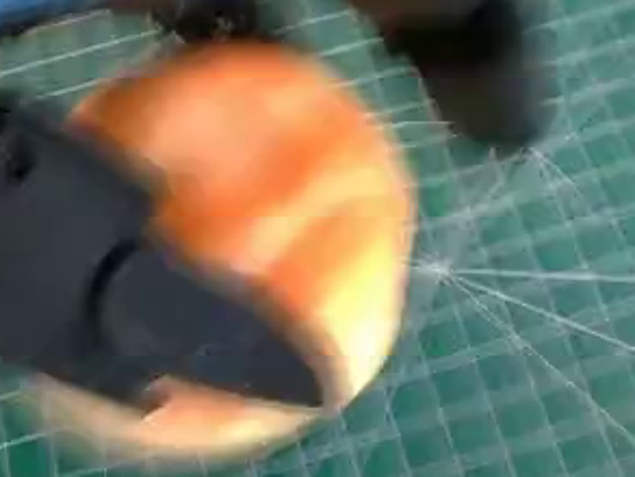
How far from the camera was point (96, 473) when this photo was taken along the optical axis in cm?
17.4

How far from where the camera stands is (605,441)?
17.0cm

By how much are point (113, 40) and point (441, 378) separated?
0.111 metres

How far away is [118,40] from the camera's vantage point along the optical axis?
0.205m

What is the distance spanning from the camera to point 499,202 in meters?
0.185

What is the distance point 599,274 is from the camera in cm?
17.9

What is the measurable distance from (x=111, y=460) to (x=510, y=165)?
104 mm

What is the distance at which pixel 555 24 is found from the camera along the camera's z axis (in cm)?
19.7

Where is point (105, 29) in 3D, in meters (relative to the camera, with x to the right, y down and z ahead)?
(-0.053, -0.052, 0.206)

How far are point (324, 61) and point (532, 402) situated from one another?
8.8 centimetres

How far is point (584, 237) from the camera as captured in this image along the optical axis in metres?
0.182

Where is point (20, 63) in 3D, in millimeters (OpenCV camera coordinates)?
(-73, -43, 204)

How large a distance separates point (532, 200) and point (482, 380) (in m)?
0.040

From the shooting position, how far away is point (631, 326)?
0.176 meters

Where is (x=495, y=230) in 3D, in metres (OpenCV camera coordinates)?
(0.038, -0.002, 0.183)

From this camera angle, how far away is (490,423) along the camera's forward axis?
17.2 cm

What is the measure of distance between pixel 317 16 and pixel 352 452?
101mm

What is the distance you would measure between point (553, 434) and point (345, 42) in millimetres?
98
